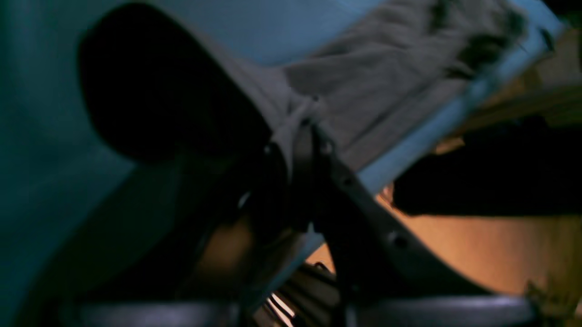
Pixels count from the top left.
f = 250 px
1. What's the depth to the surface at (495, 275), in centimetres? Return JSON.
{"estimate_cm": 138.0}
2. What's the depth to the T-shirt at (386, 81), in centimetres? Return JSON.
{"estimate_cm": 27.5}
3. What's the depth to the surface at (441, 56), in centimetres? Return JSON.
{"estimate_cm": 29.7}
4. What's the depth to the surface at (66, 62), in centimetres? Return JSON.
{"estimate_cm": 18.3}
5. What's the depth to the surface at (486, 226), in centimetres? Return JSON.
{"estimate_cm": 141.7}
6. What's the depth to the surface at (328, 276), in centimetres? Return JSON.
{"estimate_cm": 32.3}
